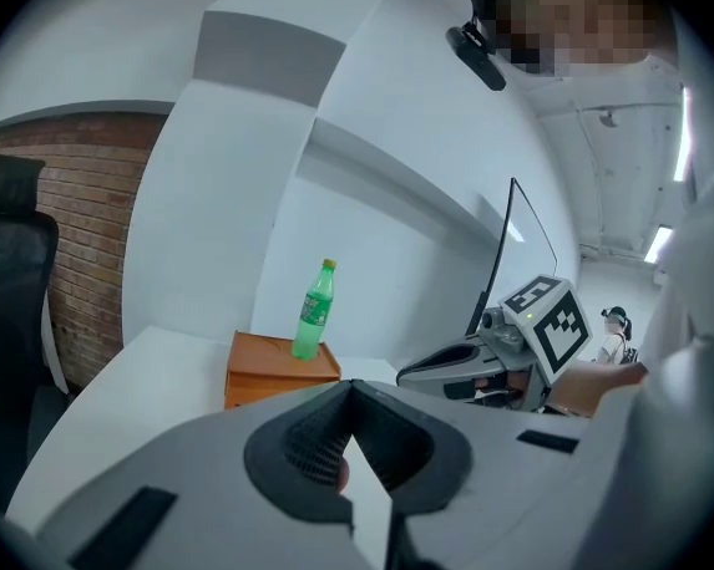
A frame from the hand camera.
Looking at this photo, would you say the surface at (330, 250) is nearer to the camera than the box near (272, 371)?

No.

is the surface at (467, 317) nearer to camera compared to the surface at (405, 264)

No.

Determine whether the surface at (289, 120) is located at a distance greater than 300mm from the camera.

Yes.

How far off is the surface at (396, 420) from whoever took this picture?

65mm.

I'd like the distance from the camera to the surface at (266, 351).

379mm.

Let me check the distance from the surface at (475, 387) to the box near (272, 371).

337mm.

